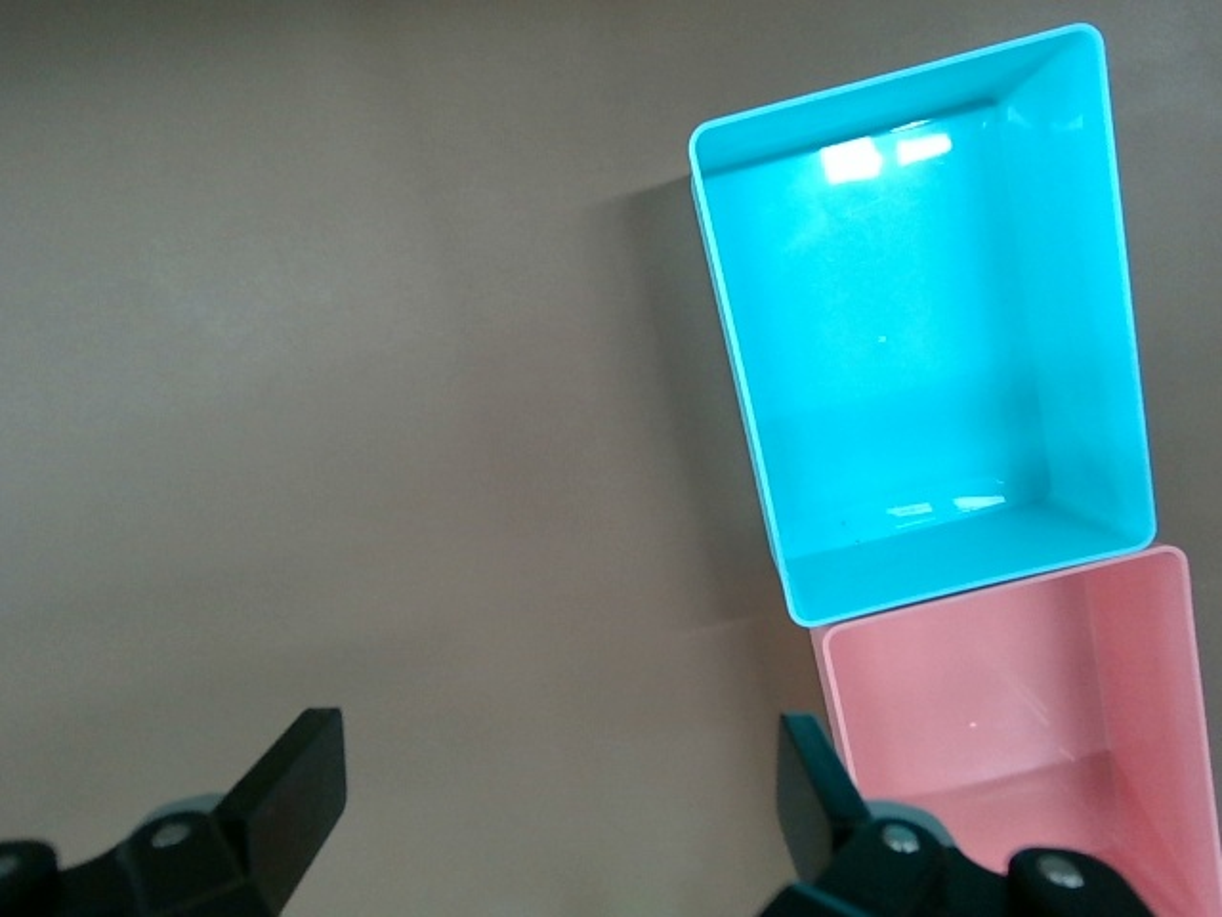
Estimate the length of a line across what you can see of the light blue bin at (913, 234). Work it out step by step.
Real span ~ 31.8 cm
Opposite edges: (888, 74), (1000, 582)
Span in pixels = sqrt((1000 - 888)**2 + (582 - 74)**2) = 520 px
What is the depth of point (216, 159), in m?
0.525
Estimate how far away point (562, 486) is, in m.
0.564
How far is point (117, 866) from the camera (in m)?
0.101
